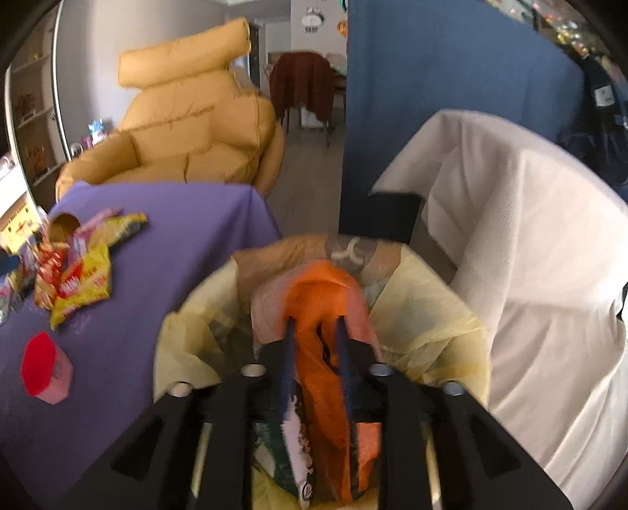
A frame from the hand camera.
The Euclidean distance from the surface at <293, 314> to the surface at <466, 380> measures 111 millimeters.
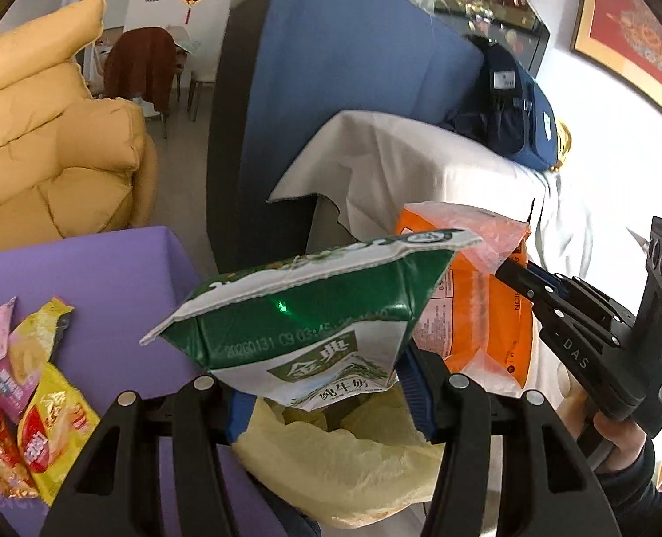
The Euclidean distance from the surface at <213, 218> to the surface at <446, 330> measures 803 millimeters.
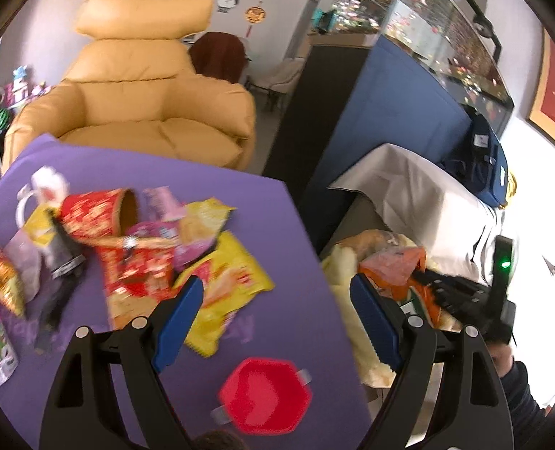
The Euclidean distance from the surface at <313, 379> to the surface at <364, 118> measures 568 millimeters.
